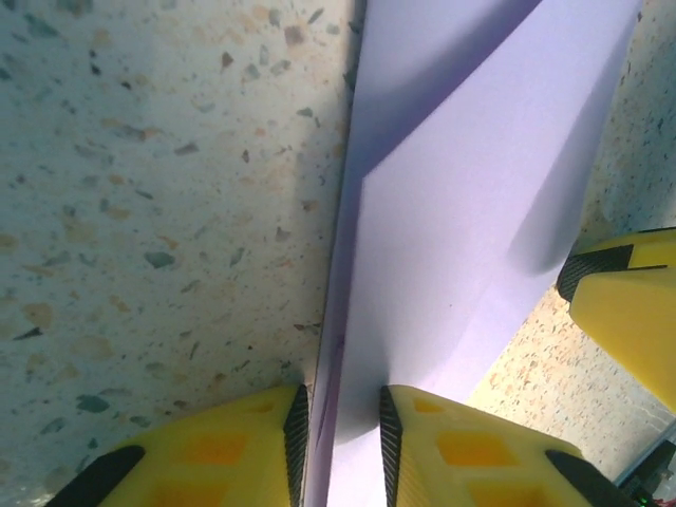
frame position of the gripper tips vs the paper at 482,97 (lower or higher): lower
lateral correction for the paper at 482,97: right
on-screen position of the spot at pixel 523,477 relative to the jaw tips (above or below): below
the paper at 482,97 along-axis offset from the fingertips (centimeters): 3.1
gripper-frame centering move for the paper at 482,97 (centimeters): 3.1 right, 6.2 up
